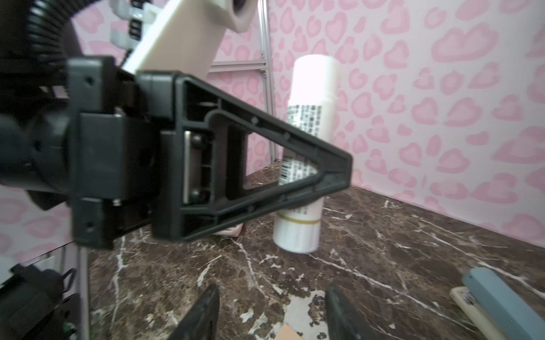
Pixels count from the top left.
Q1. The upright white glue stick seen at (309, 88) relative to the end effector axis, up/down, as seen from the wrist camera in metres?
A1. 0.080 up

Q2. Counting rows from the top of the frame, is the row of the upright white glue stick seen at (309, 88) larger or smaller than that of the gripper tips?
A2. smaller

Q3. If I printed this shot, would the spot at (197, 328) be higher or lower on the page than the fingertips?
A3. lower

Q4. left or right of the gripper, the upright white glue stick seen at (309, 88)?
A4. right

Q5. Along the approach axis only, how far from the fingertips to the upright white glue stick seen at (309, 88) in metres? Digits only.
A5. 0.034

